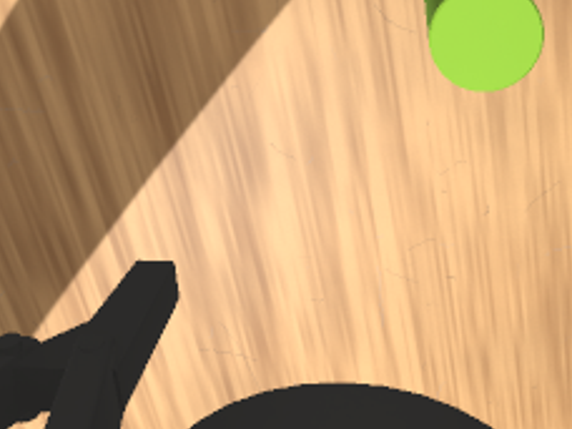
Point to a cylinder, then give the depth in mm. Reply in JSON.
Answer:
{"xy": [480, 18], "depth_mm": 213}

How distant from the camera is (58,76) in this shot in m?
0.313

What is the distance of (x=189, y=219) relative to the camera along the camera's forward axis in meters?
0.337

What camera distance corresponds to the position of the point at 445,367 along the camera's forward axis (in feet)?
1.178

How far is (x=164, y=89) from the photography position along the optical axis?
0.310m

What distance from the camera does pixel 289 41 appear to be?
0.963ft
